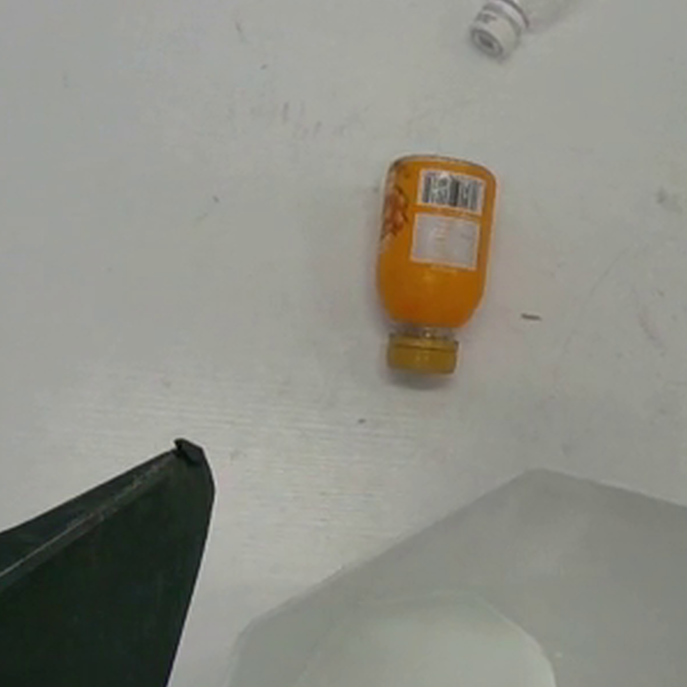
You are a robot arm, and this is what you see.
Input: Estimate the physical length of the orange bottle @ (434, 243) from the picture. Give it in cm. Leave out the unit.
Output: 11.7
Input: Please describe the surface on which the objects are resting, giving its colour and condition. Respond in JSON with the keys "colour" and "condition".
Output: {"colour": "white", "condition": "scuffed and marked"}
Input: Does the orange bottle @ (434, 243) stretch wider than 11 cm?
Output: Nope
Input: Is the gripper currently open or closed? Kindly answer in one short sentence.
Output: The gripper appears to be open.
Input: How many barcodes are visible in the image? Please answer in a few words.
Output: One barcode.
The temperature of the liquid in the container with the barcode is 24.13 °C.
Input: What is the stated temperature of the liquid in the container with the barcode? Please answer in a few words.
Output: 24.13 °C
